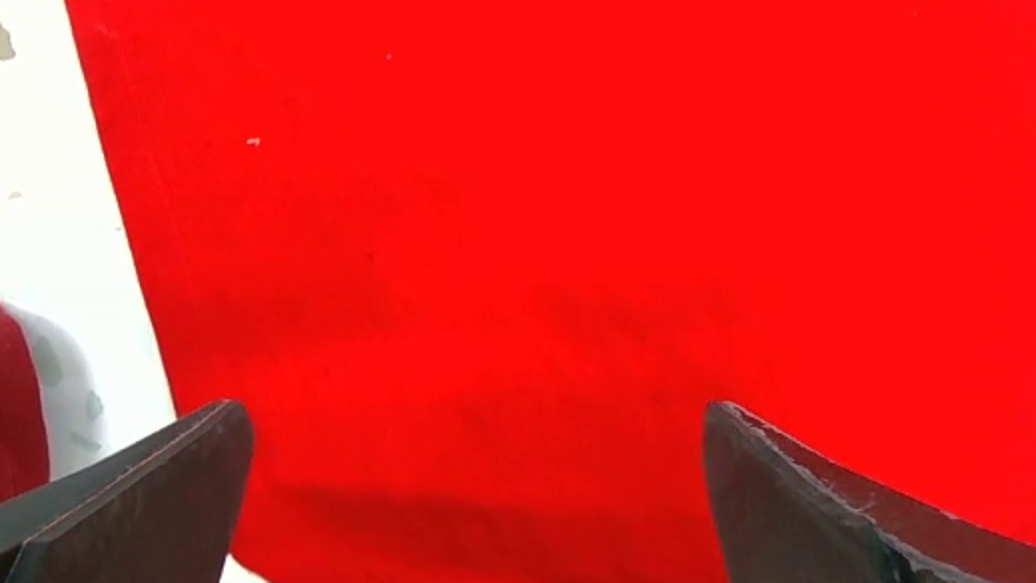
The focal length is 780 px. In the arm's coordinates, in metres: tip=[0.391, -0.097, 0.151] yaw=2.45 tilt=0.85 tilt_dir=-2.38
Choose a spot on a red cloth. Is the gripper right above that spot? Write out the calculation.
Red cloth: pixel (510, 172)
Going straight down, the gripper lands at: (436, 356)
Offset right in the image ~ 0.027 m
Offset up in the image ~ 0.066 m
Image right, in the arm's axes = (cos(yaw), sin(yaw)) = (cos(2.45), sin(2.45)) = (-0.770, 0.638)
Image up, in the arm's axes = (-sin(yaw), cos(yaw)) = (-0.638, -0.770)
Move = offset right * image right + offset up * image up = 0.027 * (-0.770, 0.638) + 0.066 * (-0.638, -0.770) = (-0.063, -0.034) m
Goal = tip + move = (0.391, -0.097) + (-0.063, -0.034) = (0.328, -0.131) m
Distance to move = sqrt((-0.063)**2 + (-0.034)**2) = 0.072 m
Lined up (within 0.02 m)? 0.072 >= 0.02, so no
